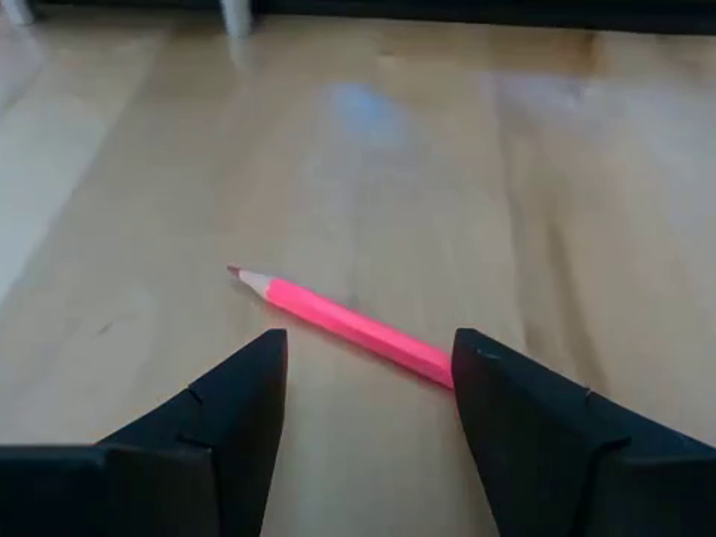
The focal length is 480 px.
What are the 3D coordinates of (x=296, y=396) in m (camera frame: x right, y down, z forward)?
(-0.015, 0.030, 0.113)

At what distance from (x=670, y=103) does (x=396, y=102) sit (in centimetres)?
10.3

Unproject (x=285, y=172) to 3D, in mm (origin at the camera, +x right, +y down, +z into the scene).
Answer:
(-24, -32, 160)

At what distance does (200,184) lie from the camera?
15.5cm

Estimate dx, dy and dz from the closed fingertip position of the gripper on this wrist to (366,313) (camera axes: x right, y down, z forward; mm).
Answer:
(-1, -8, 18)

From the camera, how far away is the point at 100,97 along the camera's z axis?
183 mm

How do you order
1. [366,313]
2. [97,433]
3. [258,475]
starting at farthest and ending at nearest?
[366,313] > [97,433] > [258,475]

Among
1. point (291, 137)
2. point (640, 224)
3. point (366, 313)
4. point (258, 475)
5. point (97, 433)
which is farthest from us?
point (291, 137)

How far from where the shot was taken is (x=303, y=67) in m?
0.198

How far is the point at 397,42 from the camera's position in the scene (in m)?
0.212

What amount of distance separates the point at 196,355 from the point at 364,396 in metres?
0.043

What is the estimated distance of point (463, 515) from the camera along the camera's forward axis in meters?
0.099

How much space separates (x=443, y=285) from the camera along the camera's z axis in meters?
0.134

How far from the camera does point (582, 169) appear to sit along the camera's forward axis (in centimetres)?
16.5

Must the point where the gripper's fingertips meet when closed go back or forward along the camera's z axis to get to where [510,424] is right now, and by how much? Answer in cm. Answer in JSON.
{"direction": "back", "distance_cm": 3.1}

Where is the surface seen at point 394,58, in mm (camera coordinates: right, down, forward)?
(15, -88, 204)

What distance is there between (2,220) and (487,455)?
0.503 feet

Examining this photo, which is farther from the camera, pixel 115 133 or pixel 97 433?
pixel 115 133

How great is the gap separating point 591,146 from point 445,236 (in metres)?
0.069

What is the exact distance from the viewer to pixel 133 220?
145mm

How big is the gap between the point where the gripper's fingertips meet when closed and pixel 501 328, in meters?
0.038

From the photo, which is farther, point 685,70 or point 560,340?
point 685,70

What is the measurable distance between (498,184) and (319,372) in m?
0.087

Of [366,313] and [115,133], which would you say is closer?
[366,313]

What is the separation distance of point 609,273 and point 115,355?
0.134 meters

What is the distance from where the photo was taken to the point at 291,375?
116 mm

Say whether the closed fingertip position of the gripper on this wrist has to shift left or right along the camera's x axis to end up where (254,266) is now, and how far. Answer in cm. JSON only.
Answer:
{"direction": "left", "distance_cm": 3.2}
